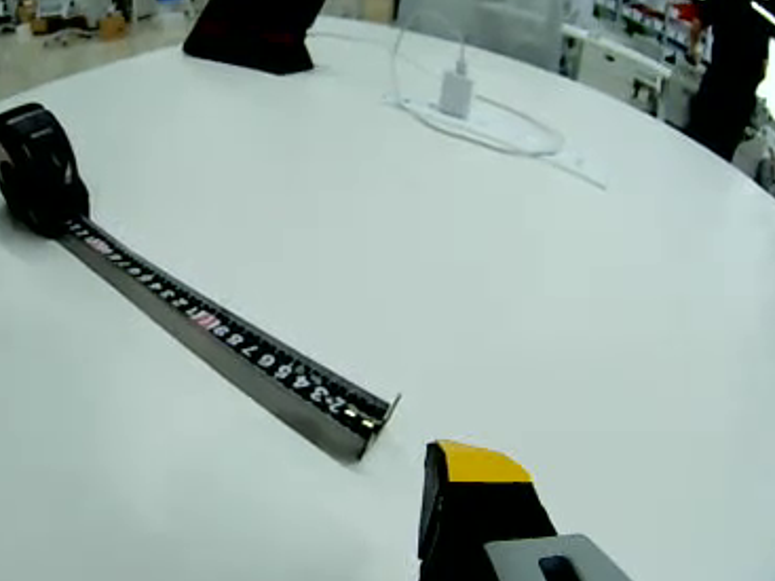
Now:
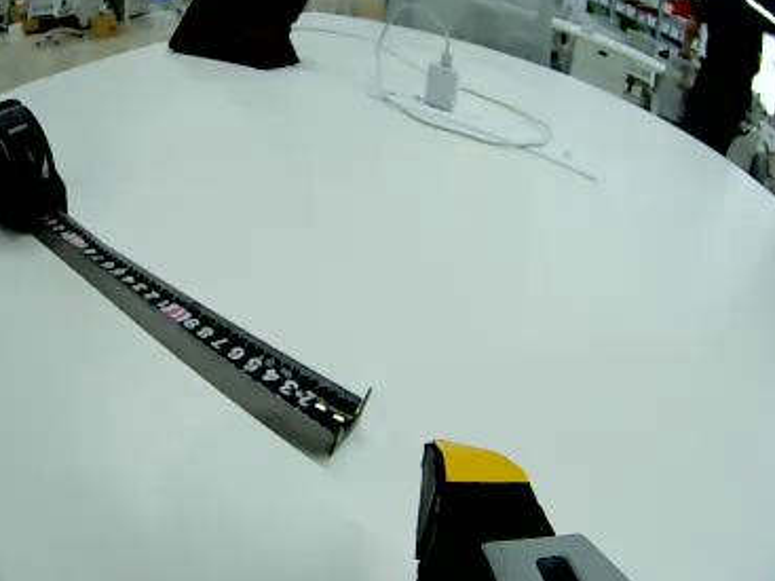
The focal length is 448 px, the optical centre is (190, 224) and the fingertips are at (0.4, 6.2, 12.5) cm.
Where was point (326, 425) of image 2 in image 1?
[356, 431]
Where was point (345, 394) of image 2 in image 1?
[373, 400]
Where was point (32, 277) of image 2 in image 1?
[54, 281]
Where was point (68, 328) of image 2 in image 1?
[94, 333]
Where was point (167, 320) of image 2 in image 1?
[196, 326]
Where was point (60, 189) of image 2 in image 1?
[82, 194]
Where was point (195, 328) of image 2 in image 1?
[225, 335]
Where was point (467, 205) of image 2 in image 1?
[483, 214]
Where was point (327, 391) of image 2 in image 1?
[356, 397]
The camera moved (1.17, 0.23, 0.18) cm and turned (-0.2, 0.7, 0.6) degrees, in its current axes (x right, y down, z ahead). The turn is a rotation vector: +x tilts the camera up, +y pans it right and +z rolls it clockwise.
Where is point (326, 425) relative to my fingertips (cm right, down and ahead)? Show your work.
Match in image 1: (356, 431)
Lens distortion: too large to triangulate
Depth by eye ≈ 15.5 cm
Right of the camera ≈ 5.3 cm
Down from the camera ≈ 7.8 cm
Offset = (right, down, depth) - fingertips = (5.3, 7.8, 15.5) - (0.4, 6.2, 12.5) = (4.9, 1.6, 3.0) cm
Would the fingertips close on that exact spot? no
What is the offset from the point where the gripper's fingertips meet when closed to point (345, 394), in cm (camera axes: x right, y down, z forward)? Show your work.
Match in image 1: (373, 400)
Lens distortion: too large to triangulate
Depth by eye ≈ 16.5 cm
Right of the camera ≈ 6.3 cm
Down from the camera ≈ 6.9 cm
Offset = (right, down, depth) - fingertips = (6.3, 6.9, 16.5) - (0.4, 6.2, 12.5) = (5.9, 0.7, 4.0) cm
Would the fingertips close on that exact spot? no
